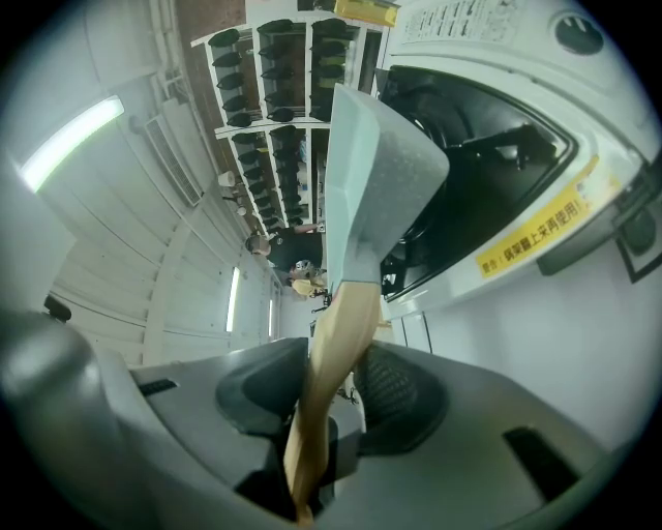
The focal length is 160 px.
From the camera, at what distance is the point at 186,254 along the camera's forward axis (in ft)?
5.629

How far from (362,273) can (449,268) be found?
0.189ft

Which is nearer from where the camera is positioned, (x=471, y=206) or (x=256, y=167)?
(x=471, y=206)

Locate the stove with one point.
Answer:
(485, 156)

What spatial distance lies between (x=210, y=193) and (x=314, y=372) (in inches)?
121.02

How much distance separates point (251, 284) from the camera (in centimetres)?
392.0

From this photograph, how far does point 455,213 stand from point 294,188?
2.072 meters

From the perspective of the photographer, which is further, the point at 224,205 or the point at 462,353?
the point at 224,205

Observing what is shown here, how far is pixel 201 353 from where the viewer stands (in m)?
1.751

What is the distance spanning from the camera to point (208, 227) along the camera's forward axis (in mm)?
2198

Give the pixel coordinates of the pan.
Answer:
[378,196]

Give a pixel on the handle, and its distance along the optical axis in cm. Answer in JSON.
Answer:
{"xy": [335, 343], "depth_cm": 8.5}

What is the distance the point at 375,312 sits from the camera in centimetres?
9.0

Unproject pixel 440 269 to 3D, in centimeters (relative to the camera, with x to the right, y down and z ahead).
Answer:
(7.5, 0.5, 9.5)

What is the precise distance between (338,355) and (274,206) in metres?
2.456

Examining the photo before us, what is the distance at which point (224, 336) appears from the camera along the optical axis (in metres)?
2.486

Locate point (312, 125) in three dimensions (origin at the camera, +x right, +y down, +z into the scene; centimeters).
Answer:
(-17.0, -124.7, 114.3)

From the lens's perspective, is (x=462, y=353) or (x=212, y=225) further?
(x=212, y=225)

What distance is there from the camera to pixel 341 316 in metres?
0.087

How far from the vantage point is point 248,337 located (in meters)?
3.463
